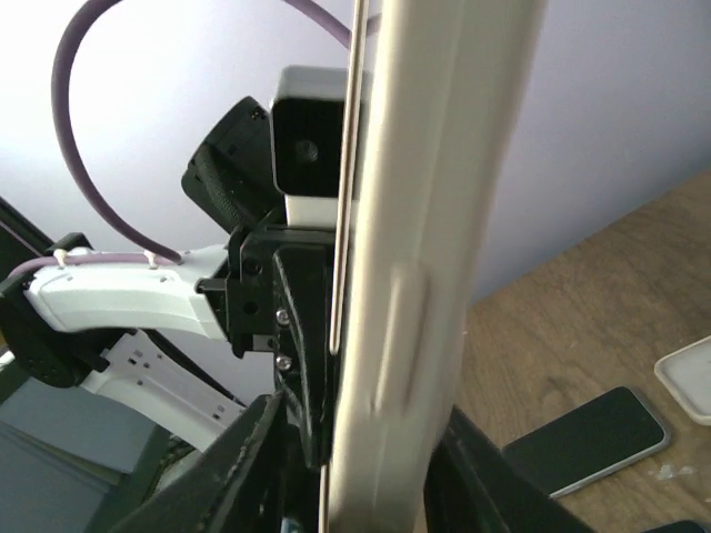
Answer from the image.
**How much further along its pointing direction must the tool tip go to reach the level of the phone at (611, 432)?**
Approx. 229 millimeters.

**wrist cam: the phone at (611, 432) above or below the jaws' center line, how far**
Offset is 239 millimeters down.

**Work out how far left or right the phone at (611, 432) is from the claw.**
About 237 millimeters to the right, I think.

